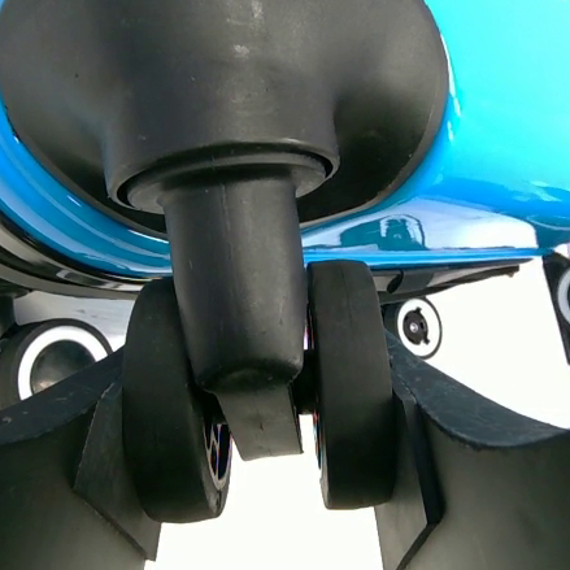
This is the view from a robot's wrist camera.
gripper aperture needed for the big black wheel at pixel column 347, row 335?
0.013 m
Actual length of the big black wheel at pixel column 347, row 335, please.
Options: 0.046 m | 0.025 m
0.046 m
How far does the camera sit from the big black wheel at pixel column 347, row 335?
Options: 0.055 m | 0.094 m
0.094 m
